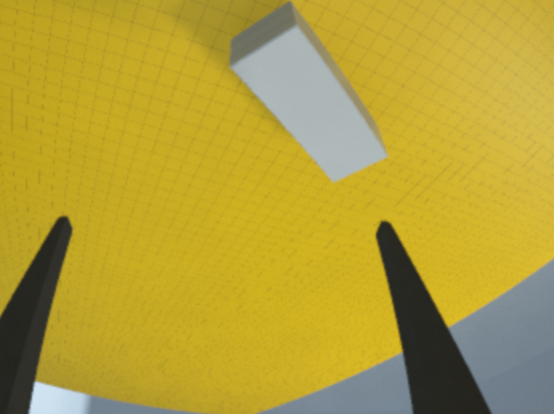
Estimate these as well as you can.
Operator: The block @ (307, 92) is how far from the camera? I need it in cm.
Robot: 14.2
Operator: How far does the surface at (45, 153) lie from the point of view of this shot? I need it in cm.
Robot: 18.5
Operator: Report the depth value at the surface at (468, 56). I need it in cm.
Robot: 15.6
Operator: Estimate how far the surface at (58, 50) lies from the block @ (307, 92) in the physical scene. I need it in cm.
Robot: 10.3
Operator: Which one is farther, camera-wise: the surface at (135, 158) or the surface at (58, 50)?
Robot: surface at (135, 158)
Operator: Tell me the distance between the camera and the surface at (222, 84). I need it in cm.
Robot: 16.2
